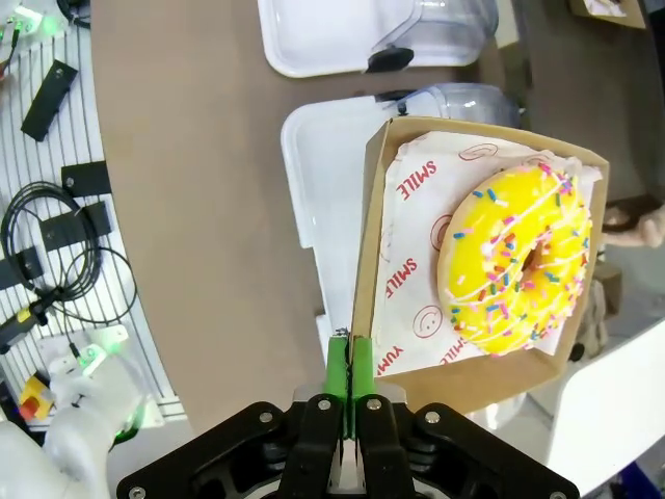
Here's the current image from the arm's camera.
<question>Does the gap between the lens and the surface at [275, 74] exceed 100 cm? Yes or no?</question>
<answer>no</answer>
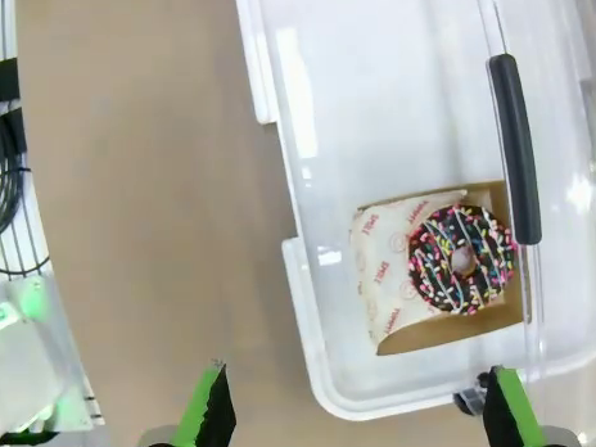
<question>Does the gap between the lens and the chocolate sprinkled donut at [461, 260] exceed 23 cm? Yes or no?</question>
<answer>yes</answer>
